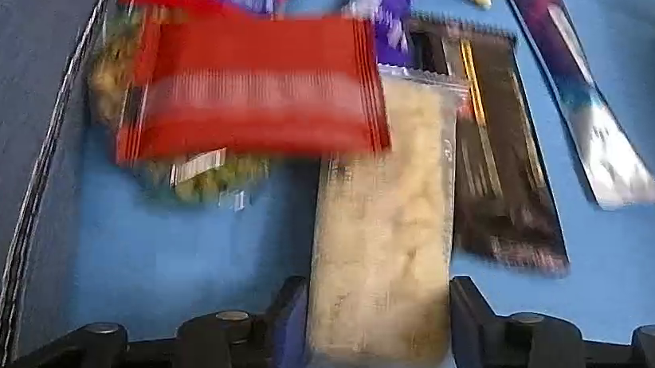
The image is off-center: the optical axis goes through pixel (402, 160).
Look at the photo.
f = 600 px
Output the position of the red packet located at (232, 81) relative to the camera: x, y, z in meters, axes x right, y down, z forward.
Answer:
[-0.046, -0.020, 0.174]
